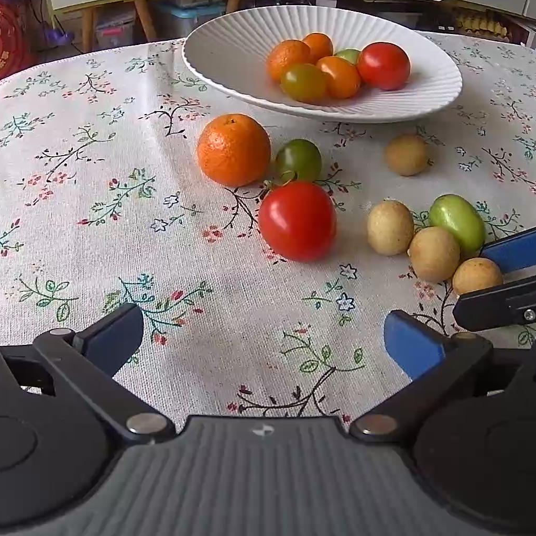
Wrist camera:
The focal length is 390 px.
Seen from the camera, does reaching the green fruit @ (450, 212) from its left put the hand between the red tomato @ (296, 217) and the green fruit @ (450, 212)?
yes
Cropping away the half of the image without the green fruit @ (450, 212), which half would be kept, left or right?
right
